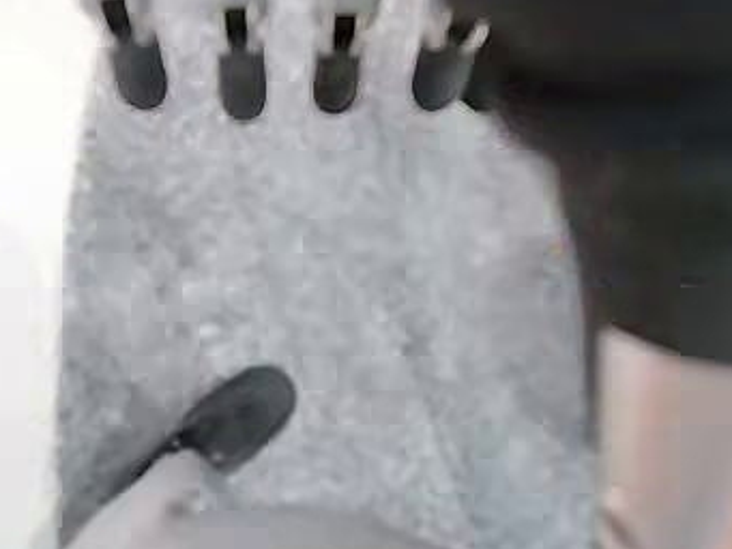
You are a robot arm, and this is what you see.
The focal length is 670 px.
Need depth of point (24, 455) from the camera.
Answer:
Approx. 57.1 centimetres.
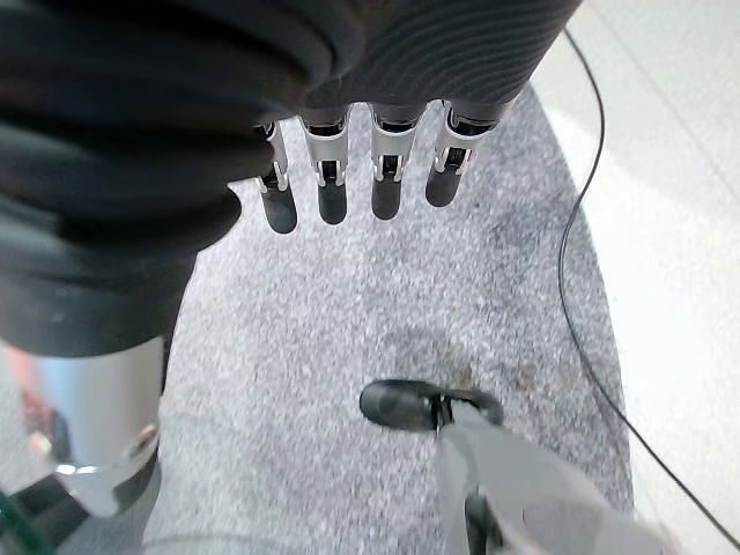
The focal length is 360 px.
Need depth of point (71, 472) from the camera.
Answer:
Approx. 6.8 centimetres.
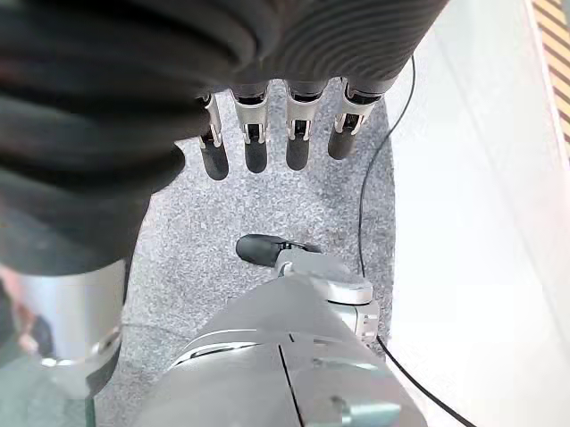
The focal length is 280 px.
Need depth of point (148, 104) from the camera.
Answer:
Approx. 6.8 centimetres.
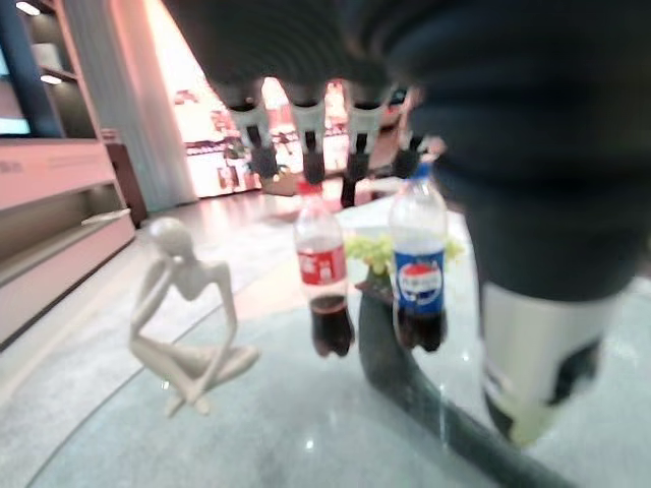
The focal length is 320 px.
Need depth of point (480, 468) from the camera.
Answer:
Approx. 25.3 centimetres.
